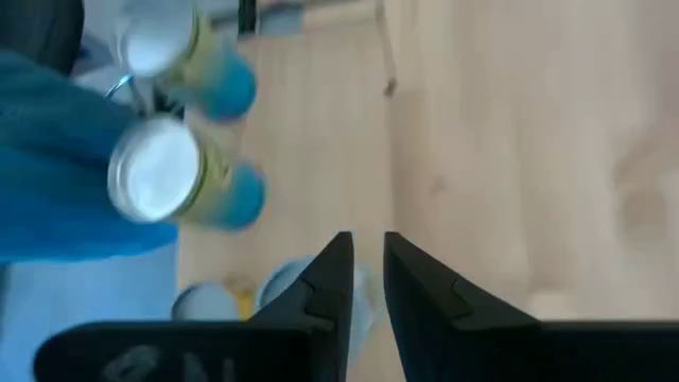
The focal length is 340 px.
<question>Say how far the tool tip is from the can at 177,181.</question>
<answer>14.6 centimeters</answer>
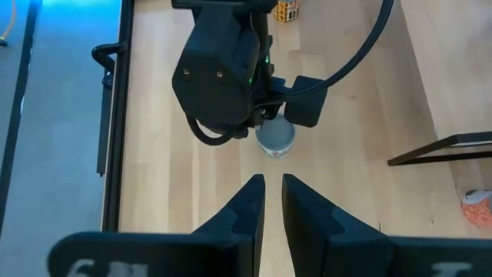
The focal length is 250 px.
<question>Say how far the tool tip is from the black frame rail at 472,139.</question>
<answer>29.8 centimeters</answer>
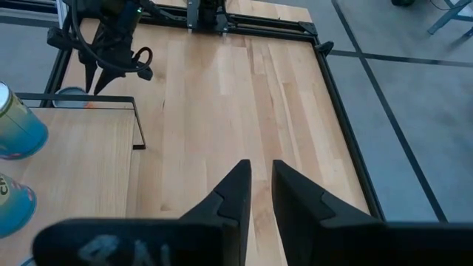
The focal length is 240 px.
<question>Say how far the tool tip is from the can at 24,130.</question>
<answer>34.1 centimeters</answer>
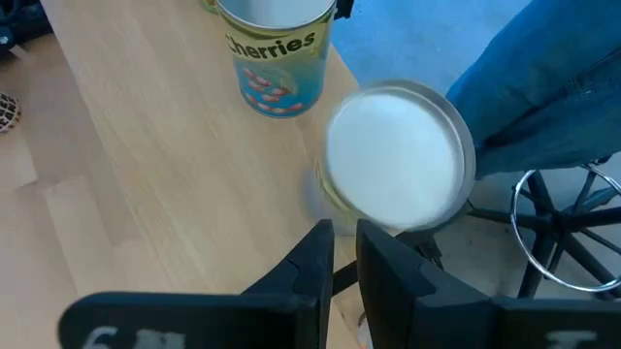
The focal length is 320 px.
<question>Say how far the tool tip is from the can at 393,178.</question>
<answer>4.4 centimeters</answer>
